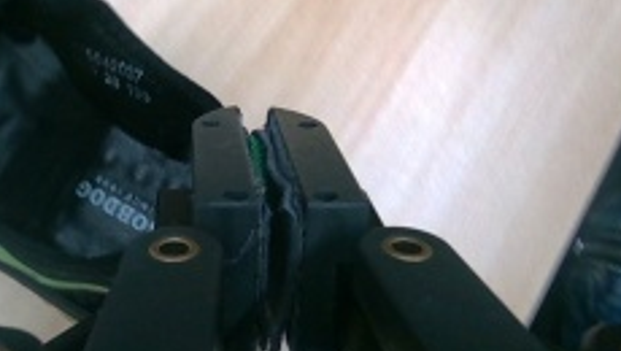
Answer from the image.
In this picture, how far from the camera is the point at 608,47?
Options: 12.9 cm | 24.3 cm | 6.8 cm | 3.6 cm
24.3 cm
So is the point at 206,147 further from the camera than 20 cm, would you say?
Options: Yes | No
No
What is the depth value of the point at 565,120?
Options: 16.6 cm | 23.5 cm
23.5 cm
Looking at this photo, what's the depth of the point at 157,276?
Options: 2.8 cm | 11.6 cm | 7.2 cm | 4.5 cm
7.2 cm
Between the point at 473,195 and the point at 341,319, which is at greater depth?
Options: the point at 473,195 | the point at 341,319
the point at 473,195
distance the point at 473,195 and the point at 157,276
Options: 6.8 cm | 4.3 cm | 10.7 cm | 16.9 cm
16.9 cm
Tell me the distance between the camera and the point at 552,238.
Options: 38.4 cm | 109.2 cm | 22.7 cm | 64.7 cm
22.7 cm
